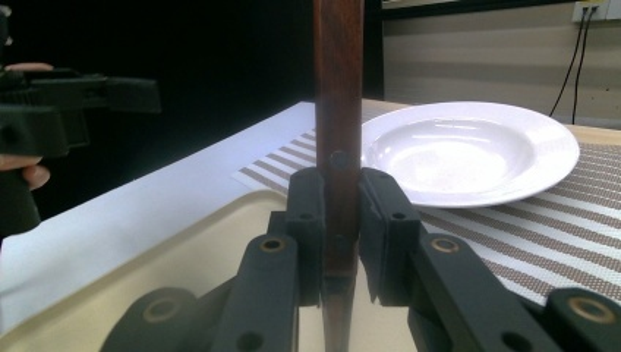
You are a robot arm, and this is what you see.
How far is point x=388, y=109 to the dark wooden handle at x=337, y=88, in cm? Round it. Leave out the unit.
48
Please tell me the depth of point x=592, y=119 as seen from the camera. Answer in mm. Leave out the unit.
1185
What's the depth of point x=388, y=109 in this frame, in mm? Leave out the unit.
543
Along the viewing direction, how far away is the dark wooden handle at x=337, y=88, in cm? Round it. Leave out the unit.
9
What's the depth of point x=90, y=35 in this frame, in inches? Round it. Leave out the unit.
24
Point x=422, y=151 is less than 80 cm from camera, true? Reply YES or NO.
YES
